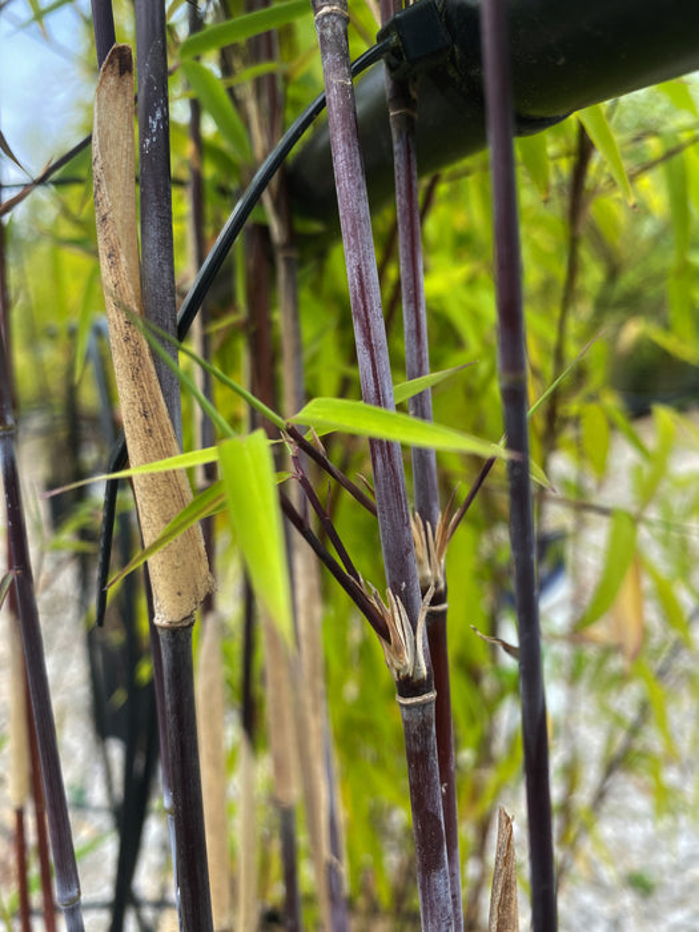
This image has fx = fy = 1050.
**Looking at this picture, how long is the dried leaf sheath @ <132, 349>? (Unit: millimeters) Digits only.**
160

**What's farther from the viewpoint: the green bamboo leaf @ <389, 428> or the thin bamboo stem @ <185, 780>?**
thin bamboo stem

